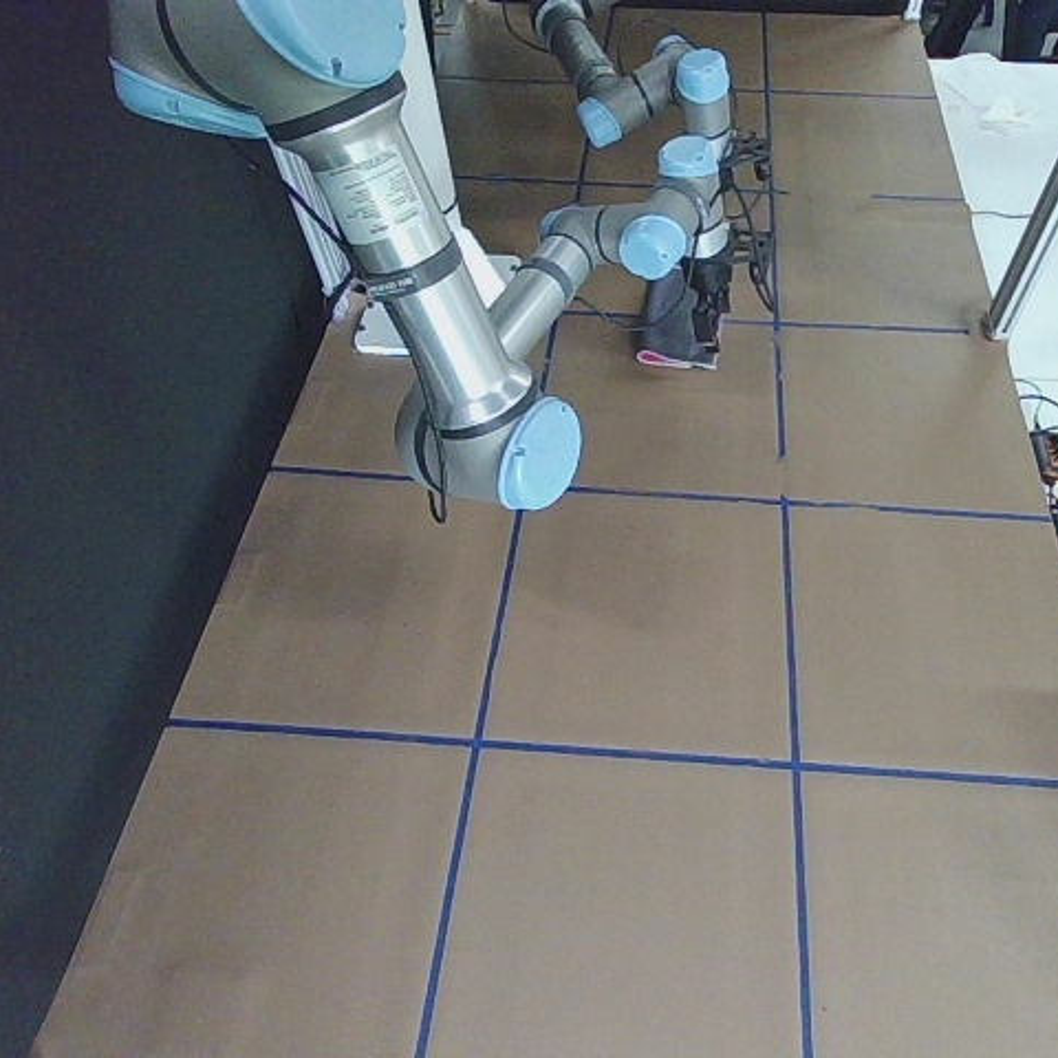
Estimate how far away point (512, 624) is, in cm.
112.2
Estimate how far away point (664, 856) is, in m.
0.952
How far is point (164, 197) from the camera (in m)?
1.061
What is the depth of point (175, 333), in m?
1.125
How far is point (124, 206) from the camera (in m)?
0.977
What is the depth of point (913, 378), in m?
1.400
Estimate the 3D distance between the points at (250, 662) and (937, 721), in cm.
90.8
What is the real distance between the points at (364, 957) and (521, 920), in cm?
17.2
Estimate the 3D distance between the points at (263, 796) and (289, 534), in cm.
38.6
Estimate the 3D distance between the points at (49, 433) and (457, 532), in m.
0.509
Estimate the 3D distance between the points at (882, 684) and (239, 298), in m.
1.137
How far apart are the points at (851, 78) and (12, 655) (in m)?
2.037
